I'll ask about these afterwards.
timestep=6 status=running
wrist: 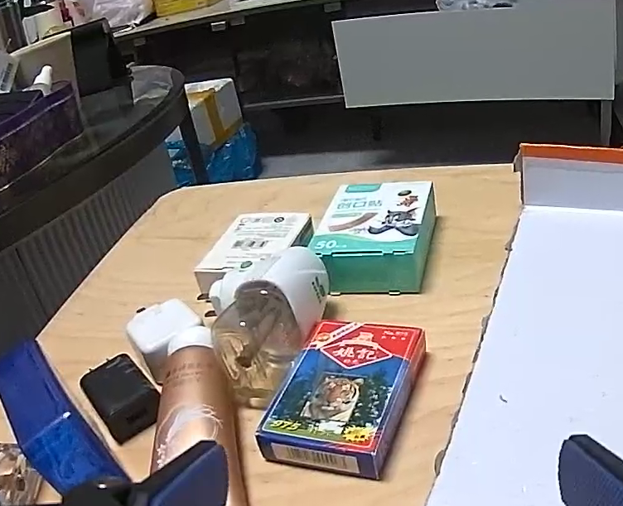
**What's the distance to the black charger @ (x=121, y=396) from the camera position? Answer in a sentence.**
The distance from the camera to the black charger @ (x=121, y=396) is 30.6 cm.

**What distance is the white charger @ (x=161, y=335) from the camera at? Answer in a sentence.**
The white charger @ (x=161, y=335) sits 33.2 cm from the camera.

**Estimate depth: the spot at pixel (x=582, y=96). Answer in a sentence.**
The distance from the camera to the spot at pixel (x=582, y=96) is 117.3 cm.

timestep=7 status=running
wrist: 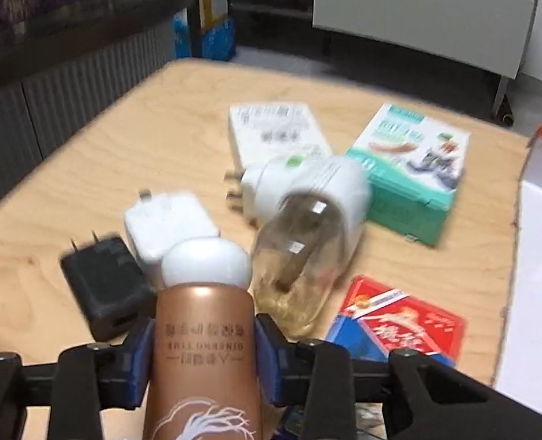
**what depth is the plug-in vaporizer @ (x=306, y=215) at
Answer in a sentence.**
Along the camera's viewing axis, the plug-in vaporizer @ (x=306, y=215) is 17.6 cm out.

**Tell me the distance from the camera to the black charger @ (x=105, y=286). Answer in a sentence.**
The black charger @ (x=105, y=286) sits 17.6 cm from the camera.

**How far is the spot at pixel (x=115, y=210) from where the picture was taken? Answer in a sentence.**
The spot at pixel (x=115, y=210) is at a depth of 24.1 cm.

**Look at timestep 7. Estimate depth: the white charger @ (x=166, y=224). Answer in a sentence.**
The z-distance from the camera to the white charger @ (x=166, y=224) is 19.1 cm.

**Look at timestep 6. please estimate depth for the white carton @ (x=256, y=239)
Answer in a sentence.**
Looking through the camera, the white carton @ (x=256, y=239) is about 41.2 cm away.

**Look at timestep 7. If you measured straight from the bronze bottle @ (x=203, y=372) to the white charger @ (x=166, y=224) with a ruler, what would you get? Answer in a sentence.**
Measured in 3D, the distance from the bronze bottle @ (x=203, y=372) to the white charger @ (x=166, y=224) is 9.7 cm.

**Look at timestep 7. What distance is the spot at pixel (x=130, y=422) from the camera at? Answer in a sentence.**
From the lens, the spot at pixel (x=130, y=422) is about 15.2 cm away.

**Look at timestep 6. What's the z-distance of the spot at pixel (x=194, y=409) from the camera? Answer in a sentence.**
Judging by eye, the spot at pixel (x=194, y=409) is 27.2 cm from the camera.

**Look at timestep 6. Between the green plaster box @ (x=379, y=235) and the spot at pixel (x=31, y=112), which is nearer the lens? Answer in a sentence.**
Depth-wise, of the spot at pixel (x=31, y=112) and the green plaster box @ (x=379, y=235), the nearer is the green plaster box @ (x=379, y=235).

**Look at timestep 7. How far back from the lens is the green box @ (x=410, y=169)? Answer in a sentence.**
Seen from the camera, the green box @ (x=410, y=169) lies at a depth of 23.6 cm.

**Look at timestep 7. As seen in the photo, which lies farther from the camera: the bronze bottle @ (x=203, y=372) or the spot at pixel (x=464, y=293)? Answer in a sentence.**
Ranking the bronze bottle @ (x=203, y=372) and the spot at pixel (x=464, y=293) by depth, the farther comes out as the spot at pixel (x=464, y=293).

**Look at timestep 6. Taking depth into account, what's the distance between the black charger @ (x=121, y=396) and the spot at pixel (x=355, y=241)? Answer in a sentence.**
The black charger @ (x=121, y=396) and the spot at pixel (x=355, y=241) sit about 16.3 cm from each other.

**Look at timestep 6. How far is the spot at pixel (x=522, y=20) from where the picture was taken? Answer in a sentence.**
The distance between the lens and the spot at pixel (x=522, y=20) is 113.8 cm.

